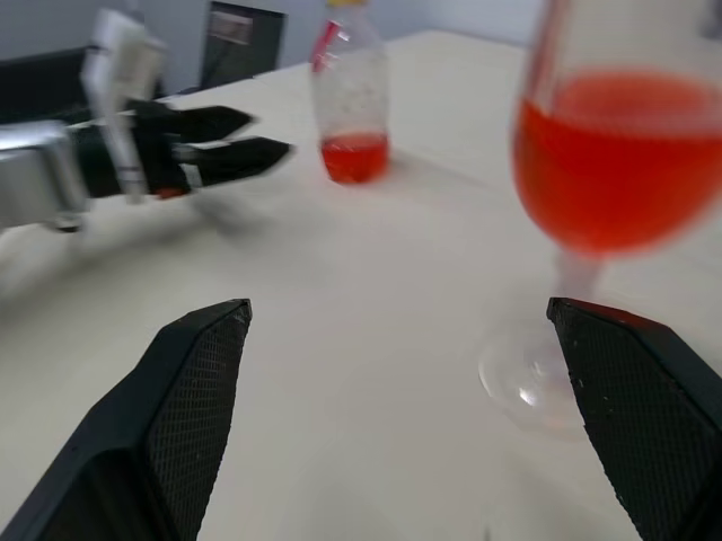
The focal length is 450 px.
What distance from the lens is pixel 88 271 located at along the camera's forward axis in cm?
32.8

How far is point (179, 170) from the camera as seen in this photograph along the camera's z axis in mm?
307

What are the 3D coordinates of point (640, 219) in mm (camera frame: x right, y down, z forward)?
(90, -16, 139)

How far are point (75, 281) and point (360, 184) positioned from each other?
0.243m

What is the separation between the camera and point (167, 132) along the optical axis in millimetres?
303

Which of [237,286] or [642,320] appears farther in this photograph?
[237,286]

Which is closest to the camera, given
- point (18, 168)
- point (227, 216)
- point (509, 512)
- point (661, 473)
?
point (661, 473)

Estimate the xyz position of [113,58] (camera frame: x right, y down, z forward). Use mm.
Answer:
(-145, -126, 262)

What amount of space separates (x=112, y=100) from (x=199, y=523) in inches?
10.94

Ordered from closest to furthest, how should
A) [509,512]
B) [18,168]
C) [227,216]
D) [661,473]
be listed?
[661,473]
[509,512]
[18,168]
[227,216]

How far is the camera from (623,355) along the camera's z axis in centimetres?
7.6

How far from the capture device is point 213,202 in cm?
39.3

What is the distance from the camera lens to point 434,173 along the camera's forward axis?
41.7 centimetres

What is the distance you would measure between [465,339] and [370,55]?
221mm

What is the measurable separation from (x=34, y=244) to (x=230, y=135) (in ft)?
0.600

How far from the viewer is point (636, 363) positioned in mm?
72

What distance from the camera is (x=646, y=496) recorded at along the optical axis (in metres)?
0.068

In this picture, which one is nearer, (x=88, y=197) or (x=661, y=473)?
(x=661, y=473)

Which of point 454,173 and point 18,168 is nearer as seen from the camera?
point 18,168

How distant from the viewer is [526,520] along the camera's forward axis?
16.8 cm

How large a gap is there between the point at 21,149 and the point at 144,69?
0.089 meters

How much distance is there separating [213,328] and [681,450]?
0.076 m

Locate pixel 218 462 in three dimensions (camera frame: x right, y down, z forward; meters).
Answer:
(-0.025, 0.036, 0.081)
